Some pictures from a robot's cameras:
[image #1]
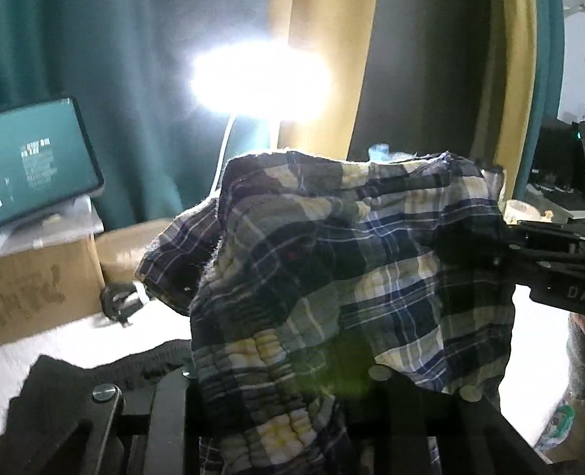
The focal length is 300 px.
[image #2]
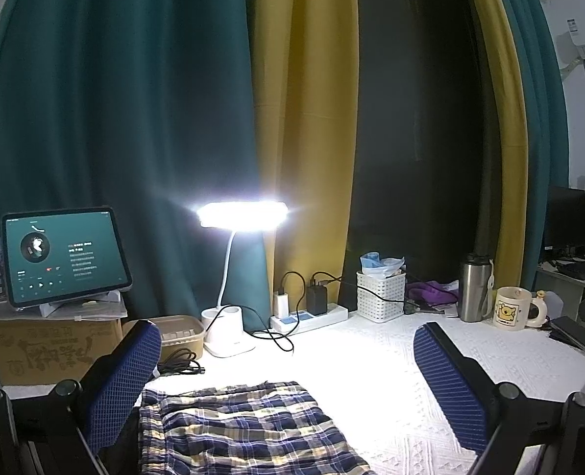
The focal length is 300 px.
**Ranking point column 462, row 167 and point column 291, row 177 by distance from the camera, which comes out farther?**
point column 462, row 167

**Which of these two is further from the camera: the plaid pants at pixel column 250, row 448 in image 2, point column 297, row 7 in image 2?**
point column 297, row 7 in image 2

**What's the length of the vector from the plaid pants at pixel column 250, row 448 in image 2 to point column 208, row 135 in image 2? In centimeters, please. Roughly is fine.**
51 cm

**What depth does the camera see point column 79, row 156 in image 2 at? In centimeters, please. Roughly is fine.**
50 cm

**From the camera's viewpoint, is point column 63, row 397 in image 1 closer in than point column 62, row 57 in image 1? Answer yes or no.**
yes

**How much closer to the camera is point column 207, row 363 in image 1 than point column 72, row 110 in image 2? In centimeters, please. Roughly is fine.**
39 cm

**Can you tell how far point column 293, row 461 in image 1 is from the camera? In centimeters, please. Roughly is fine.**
6 cm

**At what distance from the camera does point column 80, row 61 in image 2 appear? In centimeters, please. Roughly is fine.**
44 cm

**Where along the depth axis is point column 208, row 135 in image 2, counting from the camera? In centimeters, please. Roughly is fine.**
52 cm

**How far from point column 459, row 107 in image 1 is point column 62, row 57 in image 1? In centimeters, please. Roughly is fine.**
108 cm

